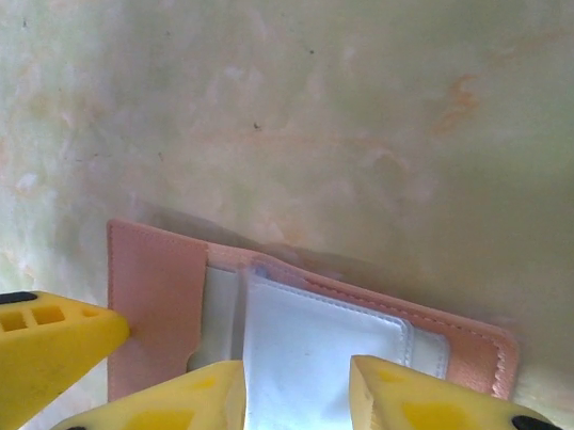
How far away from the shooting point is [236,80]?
0.473 feet

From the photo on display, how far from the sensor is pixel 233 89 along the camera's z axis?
0.145 metres

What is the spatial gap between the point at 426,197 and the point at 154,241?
11.0 centimetres

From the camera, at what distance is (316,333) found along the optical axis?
0.400ft

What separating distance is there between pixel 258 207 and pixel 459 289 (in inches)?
2.74

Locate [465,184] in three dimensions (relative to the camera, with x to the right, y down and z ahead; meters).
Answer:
(0.045, -0.008, 0.103)

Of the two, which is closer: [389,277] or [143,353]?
[389,277]

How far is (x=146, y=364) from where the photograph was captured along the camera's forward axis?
180 mm

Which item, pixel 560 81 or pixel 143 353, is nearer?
pixel 560 81

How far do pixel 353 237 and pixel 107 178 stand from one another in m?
0.132

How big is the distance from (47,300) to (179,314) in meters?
0.055

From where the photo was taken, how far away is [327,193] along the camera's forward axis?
12.7 centimetres

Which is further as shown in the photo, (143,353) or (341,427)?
(143,353)

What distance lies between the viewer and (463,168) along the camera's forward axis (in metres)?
0.103

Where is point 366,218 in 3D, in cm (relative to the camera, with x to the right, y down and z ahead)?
(2.3, 0.1, 12.0)

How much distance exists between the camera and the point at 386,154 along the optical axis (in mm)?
115

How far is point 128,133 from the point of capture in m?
0.185

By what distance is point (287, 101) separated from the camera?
132mm

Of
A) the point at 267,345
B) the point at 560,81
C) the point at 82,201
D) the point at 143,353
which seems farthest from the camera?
the point at 82,201

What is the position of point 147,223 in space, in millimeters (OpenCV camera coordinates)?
(-61, 4, 183)

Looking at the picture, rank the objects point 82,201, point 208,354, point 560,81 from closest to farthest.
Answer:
point 560,81, point 208,354, point 82,201
